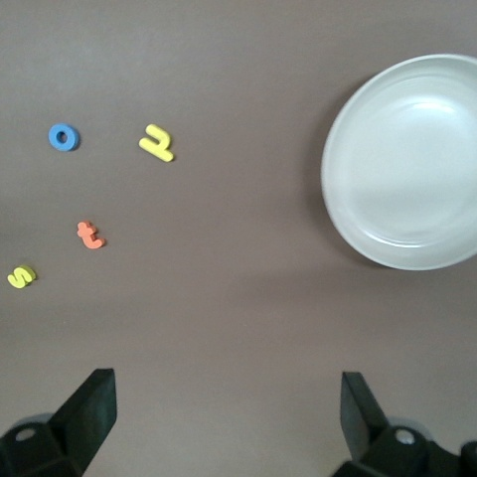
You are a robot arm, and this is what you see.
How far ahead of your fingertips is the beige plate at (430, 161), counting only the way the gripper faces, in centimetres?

About 22.1 centimetres.

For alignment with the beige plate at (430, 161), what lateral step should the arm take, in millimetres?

Right 182 millimetres.

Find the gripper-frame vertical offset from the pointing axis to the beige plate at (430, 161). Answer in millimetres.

Up 111 millimetres.

